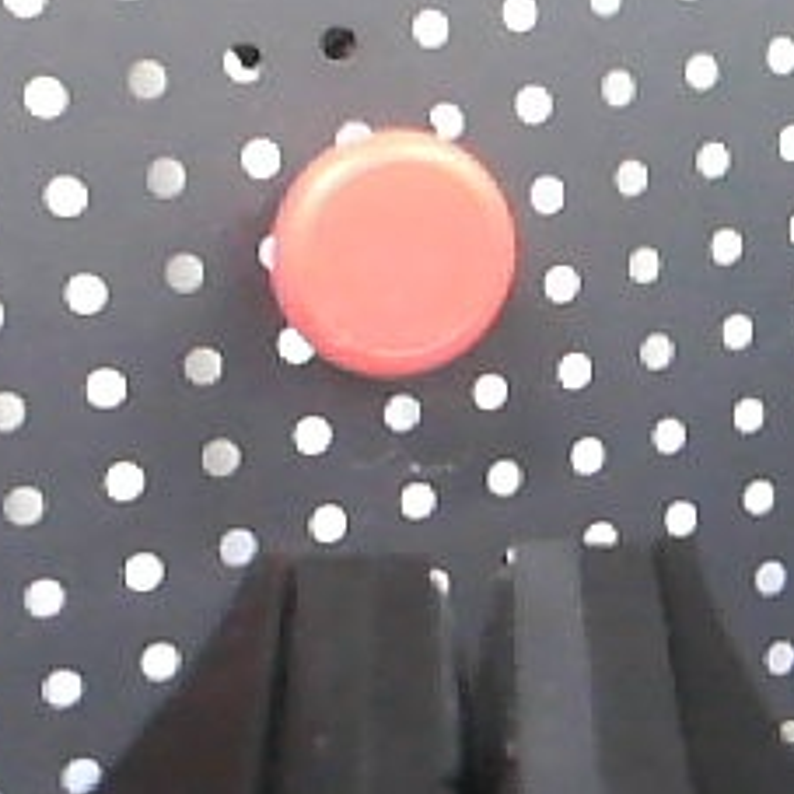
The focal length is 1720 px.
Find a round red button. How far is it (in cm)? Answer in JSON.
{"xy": [393, 232], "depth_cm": 26.8}
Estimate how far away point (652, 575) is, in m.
0.11
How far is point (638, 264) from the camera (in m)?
0.30
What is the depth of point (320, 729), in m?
0.10
